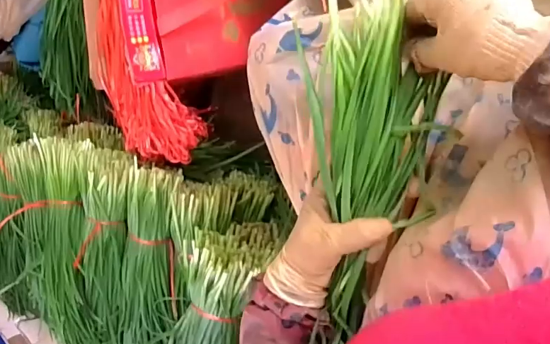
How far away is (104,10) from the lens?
0.636 m

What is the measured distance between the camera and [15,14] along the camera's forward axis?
980 millimetres

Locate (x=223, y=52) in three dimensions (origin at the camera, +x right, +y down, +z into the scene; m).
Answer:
(-0.092, -0.200, 0.722)

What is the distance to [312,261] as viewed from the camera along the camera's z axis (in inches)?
14.47

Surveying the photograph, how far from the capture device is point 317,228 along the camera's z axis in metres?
0.368

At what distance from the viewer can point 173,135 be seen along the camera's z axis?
64.7cm

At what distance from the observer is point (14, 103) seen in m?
1.202

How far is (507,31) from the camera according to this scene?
25.0 cm

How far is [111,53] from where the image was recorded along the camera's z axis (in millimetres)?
649

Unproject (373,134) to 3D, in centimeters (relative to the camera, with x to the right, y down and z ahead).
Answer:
(7.9, -3.0, 34.2)

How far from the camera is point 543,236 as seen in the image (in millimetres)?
241

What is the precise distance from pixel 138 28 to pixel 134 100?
108 millimetres

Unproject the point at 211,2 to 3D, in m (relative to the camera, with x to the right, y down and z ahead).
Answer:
(-0.116, -0.281, 0.693)

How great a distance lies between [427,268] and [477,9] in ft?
0.627
